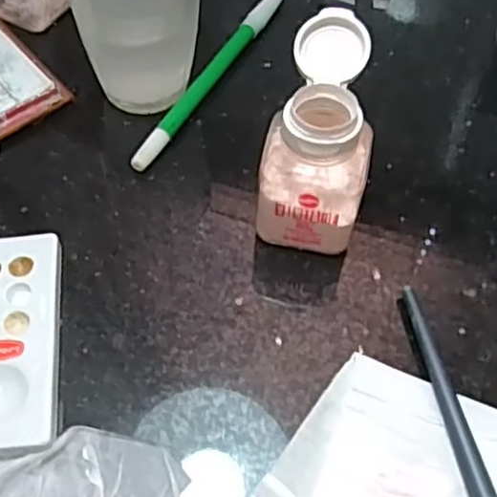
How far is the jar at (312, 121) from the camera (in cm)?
28.1
